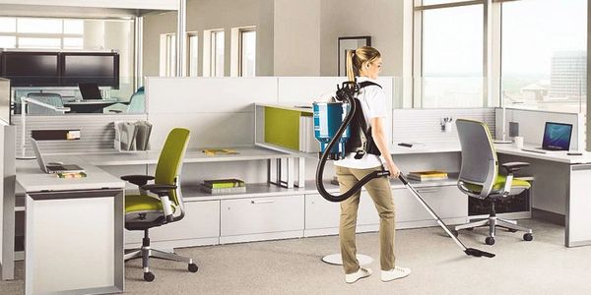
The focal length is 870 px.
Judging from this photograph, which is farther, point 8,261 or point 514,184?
point 514,184

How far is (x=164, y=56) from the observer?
16.1 metres

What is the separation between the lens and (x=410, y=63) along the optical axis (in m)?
10.1

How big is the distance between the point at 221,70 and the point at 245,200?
7.98 metres

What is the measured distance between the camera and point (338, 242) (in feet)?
20.3

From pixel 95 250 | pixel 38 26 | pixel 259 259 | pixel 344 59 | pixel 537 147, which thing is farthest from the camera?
pixel 38 26

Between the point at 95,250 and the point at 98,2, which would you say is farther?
the point at 98,2

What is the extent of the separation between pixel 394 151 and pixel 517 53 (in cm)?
266

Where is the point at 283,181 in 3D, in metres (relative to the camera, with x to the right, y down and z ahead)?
(-0.09, 0.26, 6.54)

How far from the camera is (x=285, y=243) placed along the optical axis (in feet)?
20.2

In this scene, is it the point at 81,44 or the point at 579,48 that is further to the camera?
the point at 81,44

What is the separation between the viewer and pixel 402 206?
22.0ft

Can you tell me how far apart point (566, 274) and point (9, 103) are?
3.50 meters

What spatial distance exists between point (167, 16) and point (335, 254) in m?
10.8

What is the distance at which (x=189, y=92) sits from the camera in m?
6.43

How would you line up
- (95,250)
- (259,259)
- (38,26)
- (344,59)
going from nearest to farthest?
(95,250)
(259,259)
(344,59)
(38,26)

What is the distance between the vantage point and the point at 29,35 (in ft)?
53.9

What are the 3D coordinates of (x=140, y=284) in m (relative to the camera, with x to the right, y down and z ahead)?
(-0.89, 0.79, 5.00)

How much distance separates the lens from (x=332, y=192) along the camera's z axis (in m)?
6.41

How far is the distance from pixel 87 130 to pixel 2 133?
1.31 m

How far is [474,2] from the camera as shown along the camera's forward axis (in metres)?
9.24

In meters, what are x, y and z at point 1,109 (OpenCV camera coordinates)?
(-1.72, -0.22, 5.07)

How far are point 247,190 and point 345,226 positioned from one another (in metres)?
1.54
